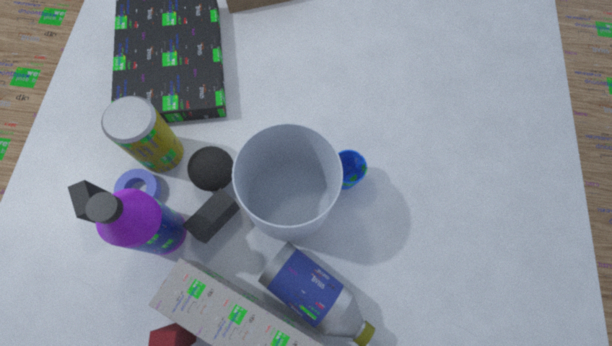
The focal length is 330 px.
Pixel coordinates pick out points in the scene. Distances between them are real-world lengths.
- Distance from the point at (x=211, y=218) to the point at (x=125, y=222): 11.9 centimetres
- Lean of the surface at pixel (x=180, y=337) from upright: 0 degrees
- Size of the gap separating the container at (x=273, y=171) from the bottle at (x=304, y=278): 0.5 centimetres
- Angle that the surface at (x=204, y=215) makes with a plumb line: 90 degrees
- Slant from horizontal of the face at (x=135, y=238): 61 degrees
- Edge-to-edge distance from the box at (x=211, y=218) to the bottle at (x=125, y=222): 0.7 centimetres
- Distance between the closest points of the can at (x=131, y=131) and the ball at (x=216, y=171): 2.7 centimetres
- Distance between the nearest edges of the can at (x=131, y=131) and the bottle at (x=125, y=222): 5.8 centimetres
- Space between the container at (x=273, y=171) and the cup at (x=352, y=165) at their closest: 0.4 centimetres
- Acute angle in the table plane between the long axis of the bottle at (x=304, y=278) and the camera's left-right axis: 37 degrees
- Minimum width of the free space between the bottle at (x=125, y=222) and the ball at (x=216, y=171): 4.4 centimetres
